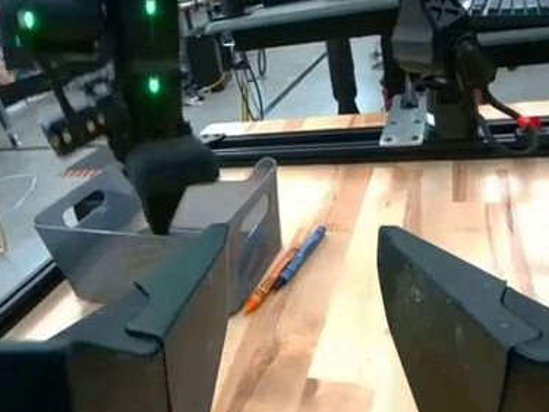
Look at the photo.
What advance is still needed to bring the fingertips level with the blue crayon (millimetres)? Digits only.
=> 294
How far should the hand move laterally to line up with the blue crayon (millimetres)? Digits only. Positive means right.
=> +37
